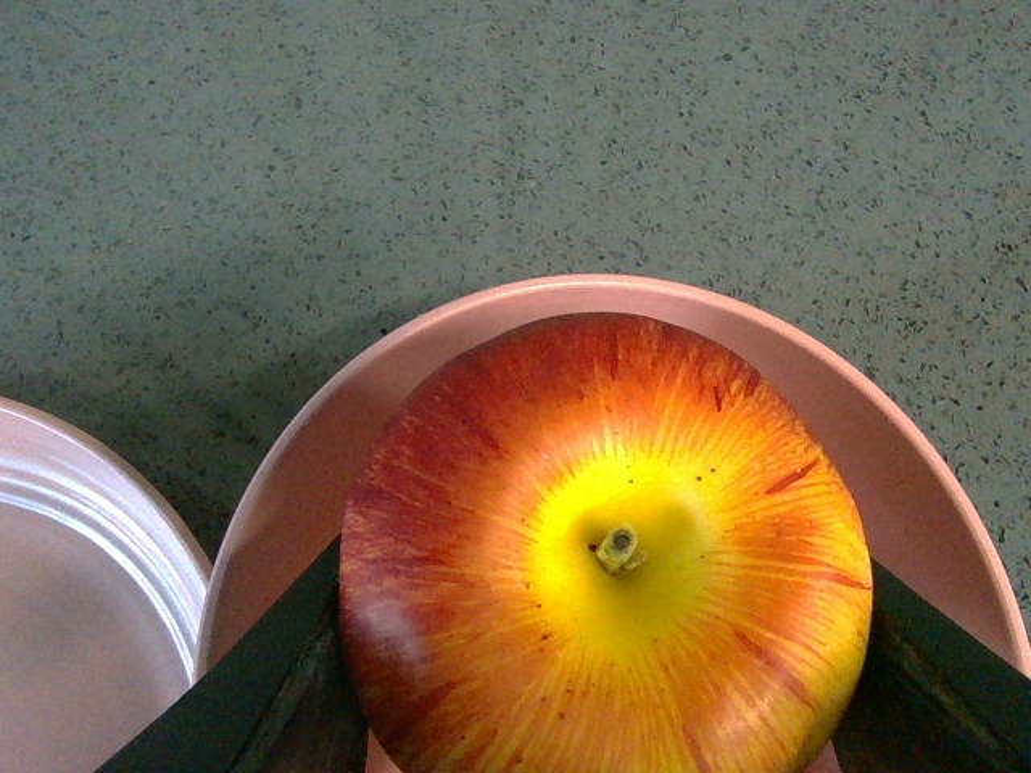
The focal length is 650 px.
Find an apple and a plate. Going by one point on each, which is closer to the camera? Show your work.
Apple: at (606, 559), depth ≈ 7.2 cm
Plate: at (105, 572), depth ≈ 14.8 cm
Compare the depths: 7.2 < 14.8
Answer: apple
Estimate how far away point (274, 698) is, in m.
0.06
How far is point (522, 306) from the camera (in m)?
0.12
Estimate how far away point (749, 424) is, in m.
0.08
